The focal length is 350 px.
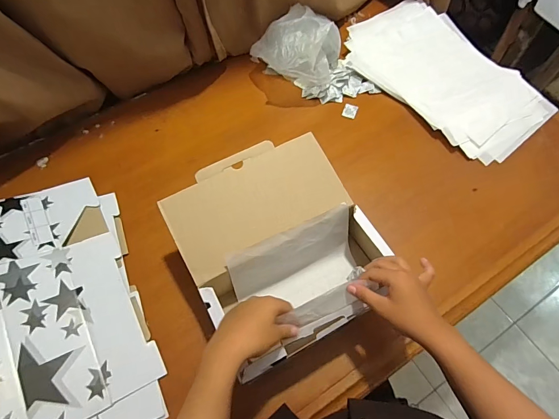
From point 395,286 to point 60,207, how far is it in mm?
605

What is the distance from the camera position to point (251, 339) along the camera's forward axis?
0.39 m

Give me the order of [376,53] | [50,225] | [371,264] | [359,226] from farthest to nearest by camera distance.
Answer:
[376,53]
[50,225]
[359,226]
[371,264]

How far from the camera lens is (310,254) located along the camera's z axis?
0.60 metres

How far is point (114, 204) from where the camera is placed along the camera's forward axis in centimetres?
67.6

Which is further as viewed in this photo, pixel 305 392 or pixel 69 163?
pixel 69 163

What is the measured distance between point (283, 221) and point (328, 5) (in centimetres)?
56.6

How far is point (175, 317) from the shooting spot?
583mm

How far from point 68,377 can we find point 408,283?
50.1 centimetres

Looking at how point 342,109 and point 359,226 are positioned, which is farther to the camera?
point 342,109

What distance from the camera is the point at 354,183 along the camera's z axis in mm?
686

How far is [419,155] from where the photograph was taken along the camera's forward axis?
2.278 ft

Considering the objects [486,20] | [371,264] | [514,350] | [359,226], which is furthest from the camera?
[486,20]

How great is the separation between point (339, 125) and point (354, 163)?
0.337 ft

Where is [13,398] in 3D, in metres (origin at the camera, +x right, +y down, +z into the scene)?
(-0.367, 0.262, 0.479)

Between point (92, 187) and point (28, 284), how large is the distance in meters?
0.22

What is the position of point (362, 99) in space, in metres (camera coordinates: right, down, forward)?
(0.187, -0.249, 0.784)

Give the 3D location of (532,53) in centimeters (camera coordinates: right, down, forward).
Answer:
(101.4, -62.5, 138.7)

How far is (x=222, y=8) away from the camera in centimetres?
73.0

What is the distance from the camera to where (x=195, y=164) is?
726 mm

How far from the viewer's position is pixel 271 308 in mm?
430

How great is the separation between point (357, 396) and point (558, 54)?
5.086 ft

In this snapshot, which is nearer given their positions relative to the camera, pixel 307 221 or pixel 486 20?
pixel 307 221
